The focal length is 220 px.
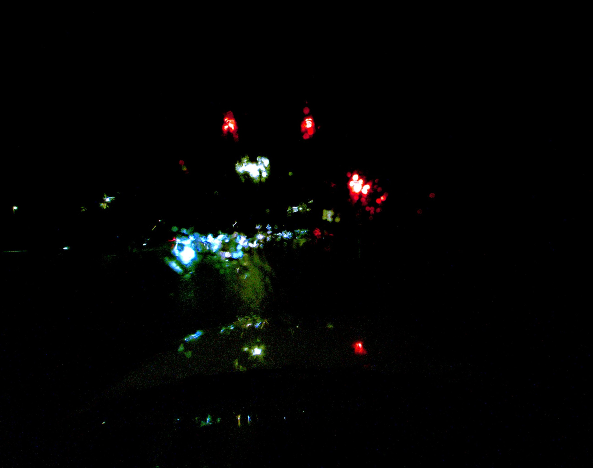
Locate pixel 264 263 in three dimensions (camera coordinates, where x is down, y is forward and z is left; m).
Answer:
(1.55, 11.38, 1.88)

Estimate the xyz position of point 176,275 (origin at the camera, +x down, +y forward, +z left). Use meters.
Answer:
(1.57, 8.28, 4.62)

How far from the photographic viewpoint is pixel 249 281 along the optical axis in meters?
7.20

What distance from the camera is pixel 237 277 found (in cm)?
779

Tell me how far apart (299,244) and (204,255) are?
52.4 m

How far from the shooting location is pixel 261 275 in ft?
25.9

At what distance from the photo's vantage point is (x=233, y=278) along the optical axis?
24.9ft

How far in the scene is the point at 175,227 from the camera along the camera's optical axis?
31.9 m

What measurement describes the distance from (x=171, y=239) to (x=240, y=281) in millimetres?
34198

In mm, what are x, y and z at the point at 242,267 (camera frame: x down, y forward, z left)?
(1555, 9911, 2607)

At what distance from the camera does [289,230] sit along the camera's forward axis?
70826 mm

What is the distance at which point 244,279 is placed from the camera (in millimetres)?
7567

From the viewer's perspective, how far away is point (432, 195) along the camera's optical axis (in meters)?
5.17

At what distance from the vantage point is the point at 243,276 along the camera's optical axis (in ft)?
26.4
